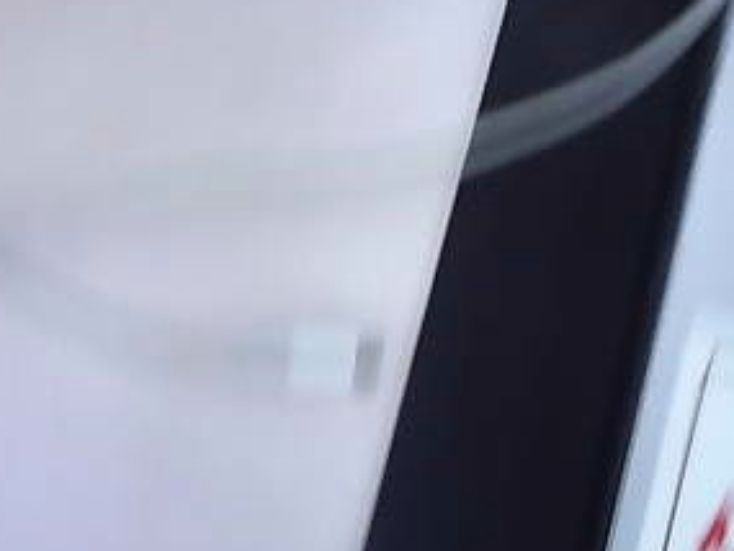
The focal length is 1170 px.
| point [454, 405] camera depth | 309mm |
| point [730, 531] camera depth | 298mm |
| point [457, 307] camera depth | 310mm |
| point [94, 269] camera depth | 304mm |
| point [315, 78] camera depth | 309mm |
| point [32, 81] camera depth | 302mm |
